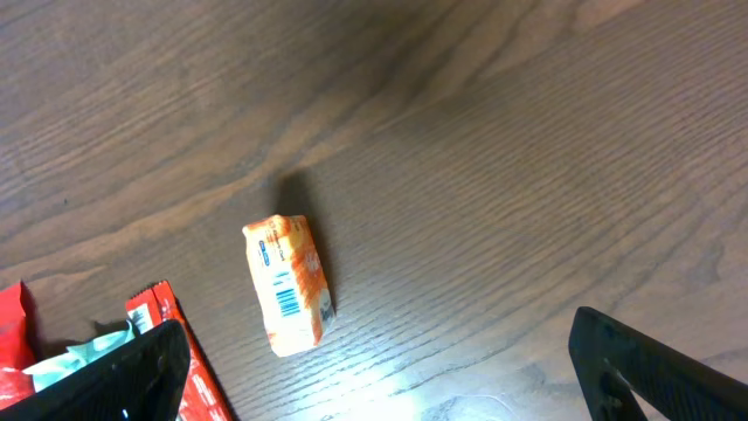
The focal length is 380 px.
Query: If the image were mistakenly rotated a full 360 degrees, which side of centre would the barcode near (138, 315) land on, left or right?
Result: left
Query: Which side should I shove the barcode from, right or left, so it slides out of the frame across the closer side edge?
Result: right
